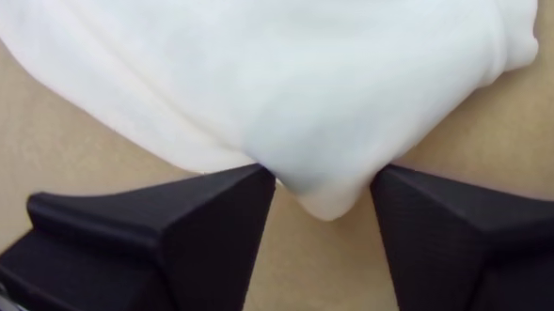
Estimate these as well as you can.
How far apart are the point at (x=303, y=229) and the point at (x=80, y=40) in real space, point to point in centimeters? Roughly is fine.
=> 14 cm
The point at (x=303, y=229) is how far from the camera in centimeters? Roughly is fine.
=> The depth is 14 cm.
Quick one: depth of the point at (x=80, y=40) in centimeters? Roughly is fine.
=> About 13 cm from the camera.
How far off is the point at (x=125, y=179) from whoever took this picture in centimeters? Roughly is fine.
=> Its depth is about 15 cm.
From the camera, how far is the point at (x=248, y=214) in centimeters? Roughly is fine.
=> It's 9 cm away.
